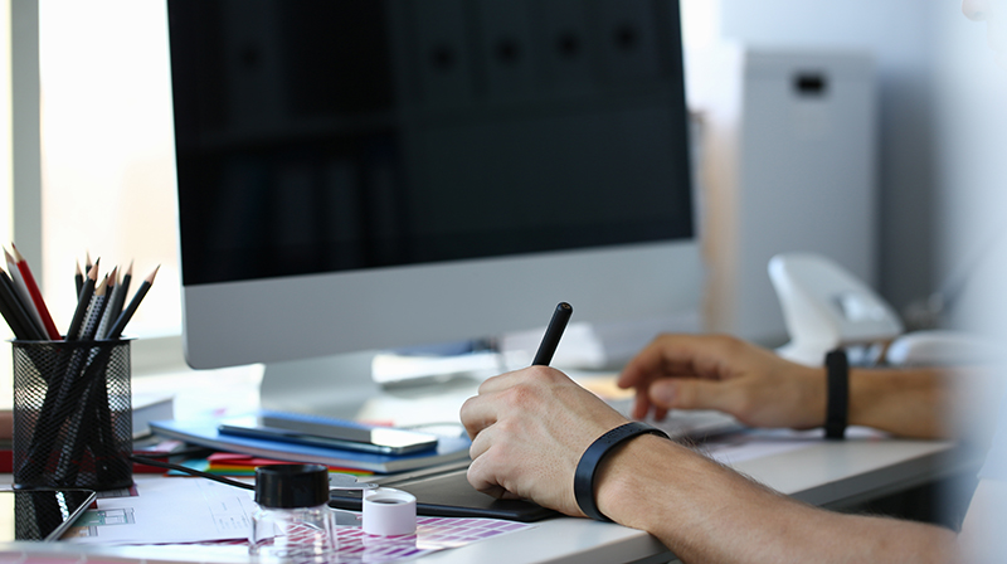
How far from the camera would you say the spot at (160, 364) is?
Roughly 144 centimetres.
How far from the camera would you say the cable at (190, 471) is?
Roughly 95 centimetres.
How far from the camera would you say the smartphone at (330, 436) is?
Roughly 99 centimetres.
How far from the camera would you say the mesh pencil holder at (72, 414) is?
Roughly 92 centimetres.
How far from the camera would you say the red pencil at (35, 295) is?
Roughly 94 centimetres.
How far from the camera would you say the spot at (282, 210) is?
Roughly 106 centimetres.
